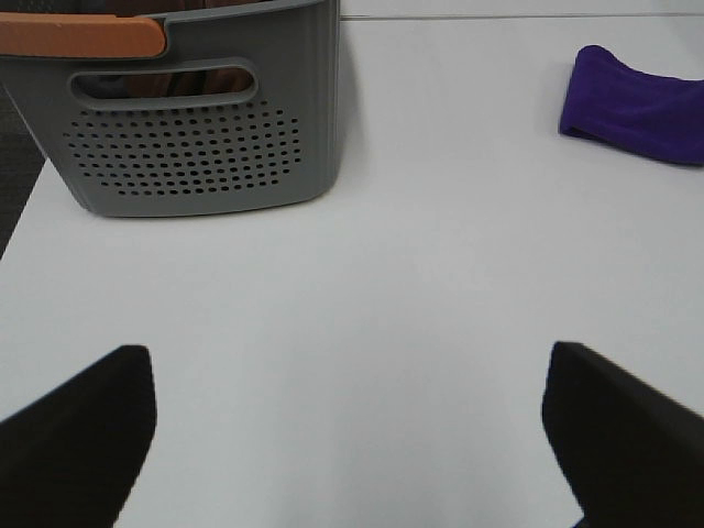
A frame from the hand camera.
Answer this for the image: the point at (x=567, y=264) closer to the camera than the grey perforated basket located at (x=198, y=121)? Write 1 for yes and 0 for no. 0
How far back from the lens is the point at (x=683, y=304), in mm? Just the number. 419
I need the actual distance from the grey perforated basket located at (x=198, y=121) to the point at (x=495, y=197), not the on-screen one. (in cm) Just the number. 26.3
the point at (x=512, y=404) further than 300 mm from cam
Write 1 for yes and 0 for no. 1
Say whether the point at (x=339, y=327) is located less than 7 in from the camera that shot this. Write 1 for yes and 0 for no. 0
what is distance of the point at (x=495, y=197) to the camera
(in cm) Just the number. 48.8
